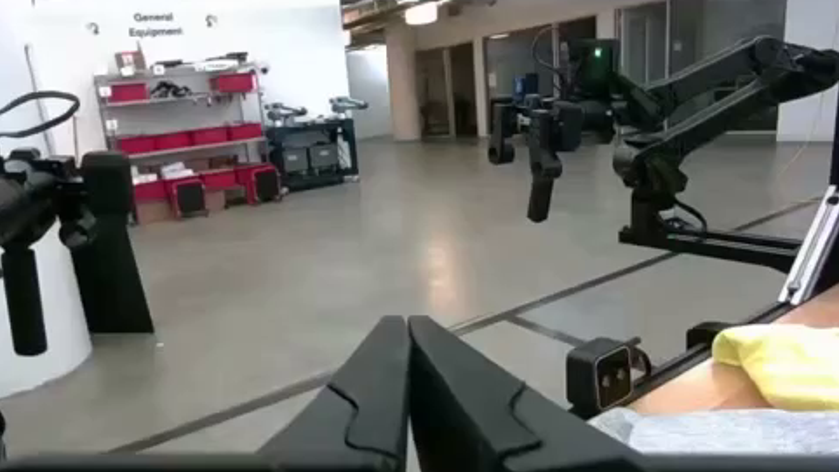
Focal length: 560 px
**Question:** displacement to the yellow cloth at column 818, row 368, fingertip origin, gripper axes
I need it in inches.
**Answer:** Right 12.2 in, down 6.2 in, forward 9.0 in.

